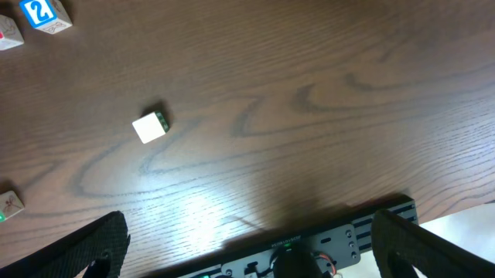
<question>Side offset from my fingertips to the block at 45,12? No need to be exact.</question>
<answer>9in left.</answer>
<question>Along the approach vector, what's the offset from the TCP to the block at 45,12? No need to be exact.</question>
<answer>9in.</answer>
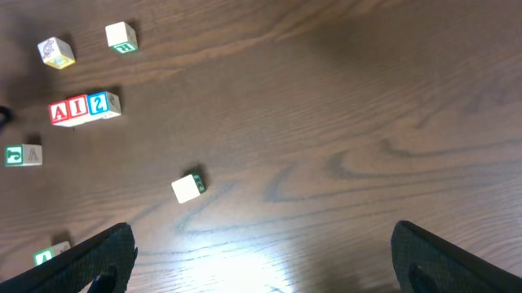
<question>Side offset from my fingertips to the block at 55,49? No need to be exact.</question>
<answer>12in left.</answer>
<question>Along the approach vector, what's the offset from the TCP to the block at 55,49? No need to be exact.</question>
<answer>13in.</answer>
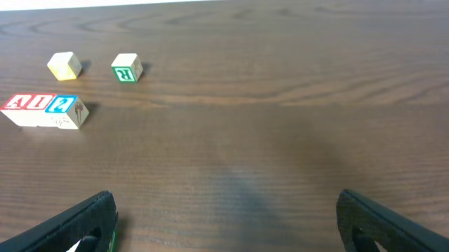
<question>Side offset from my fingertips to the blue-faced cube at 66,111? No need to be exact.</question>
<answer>7in left.</answer>
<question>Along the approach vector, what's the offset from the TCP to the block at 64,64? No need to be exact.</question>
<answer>11in.</answer>
